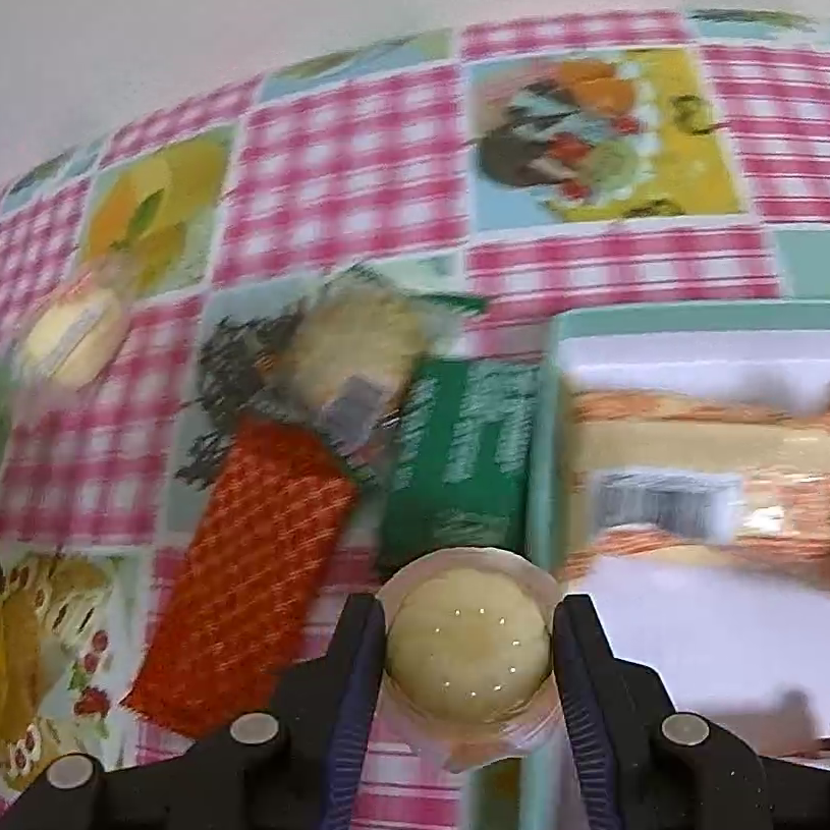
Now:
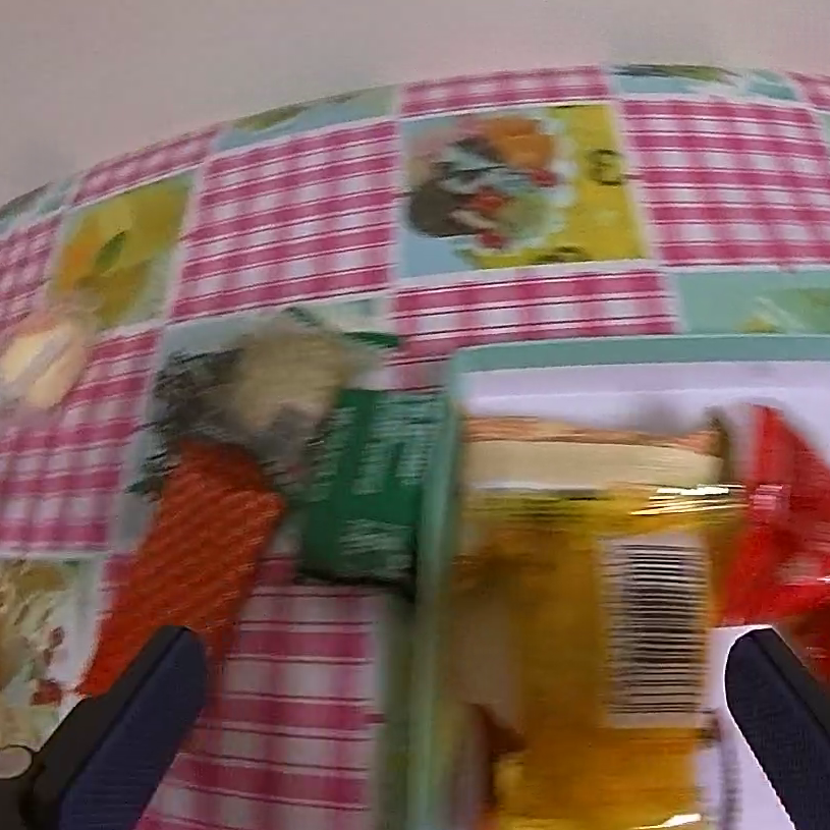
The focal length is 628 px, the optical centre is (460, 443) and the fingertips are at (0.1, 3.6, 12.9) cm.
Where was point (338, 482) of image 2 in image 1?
[422, 466]
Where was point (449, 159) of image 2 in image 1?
[521, 104]
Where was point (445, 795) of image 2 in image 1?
[551, 816]
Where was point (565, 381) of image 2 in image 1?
[674, 349]
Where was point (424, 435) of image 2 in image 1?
[522, 411]
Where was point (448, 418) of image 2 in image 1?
[546, 391]
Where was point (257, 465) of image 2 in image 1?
[325, 446]
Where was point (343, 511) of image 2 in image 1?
[431, 501]
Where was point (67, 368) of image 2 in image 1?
[102, 341]
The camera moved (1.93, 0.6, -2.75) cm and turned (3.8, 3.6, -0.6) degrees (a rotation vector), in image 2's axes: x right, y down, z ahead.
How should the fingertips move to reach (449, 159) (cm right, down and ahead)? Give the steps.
Match in image 1: (521, 104)
Lens distortion: too large to triangulate
Depth by eye: about 31.3 cm
Right of the camera: about -0.6 cm
Down from the camera: about -15.3 cm
Offset = (right, down, depth) - fingertips = (-0.6, -15.3, 31.3) - (0.1, 3.6, 12.9) = (-0.7, -18.9, 18.4) cm
Between the fingers? no
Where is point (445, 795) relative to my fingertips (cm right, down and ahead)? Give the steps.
Match in image 1: (551, 816)
Lens distortion: too large to triangulate
Depth by eye: about 16.9 cm
Right of the camera: about -0.5 cm
Down from the camera: about 10.7 cm
Offset = (right, down, depth) - fingertips = (-0.5, 10.7, 16.9) - (0.1, 3.6, 12.9) = (-0.6, 7.1, 4.0) cm
Between the fingers? no
